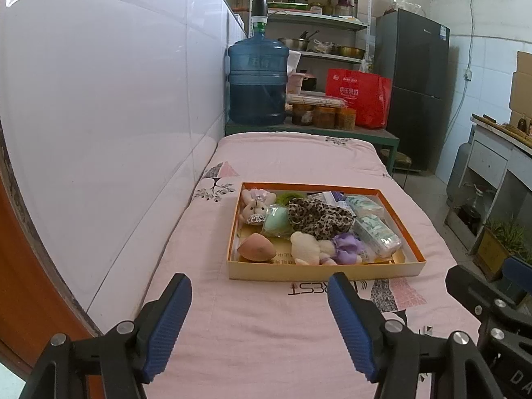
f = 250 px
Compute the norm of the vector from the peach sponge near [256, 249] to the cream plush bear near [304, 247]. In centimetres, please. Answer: Looks like 6.7 cm.
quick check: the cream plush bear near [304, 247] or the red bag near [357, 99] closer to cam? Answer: It looks like the cream plush bear is nearer.
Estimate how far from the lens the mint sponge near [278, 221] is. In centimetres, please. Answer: Maybe 39.0 cm.
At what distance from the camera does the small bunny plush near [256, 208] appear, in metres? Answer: Roughly 0.417 m from the viewpoint.
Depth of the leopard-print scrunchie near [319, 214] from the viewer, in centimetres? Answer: About 38.0 cm.
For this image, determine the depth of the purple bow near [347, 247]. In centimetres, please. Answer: Around 33.5 cm.
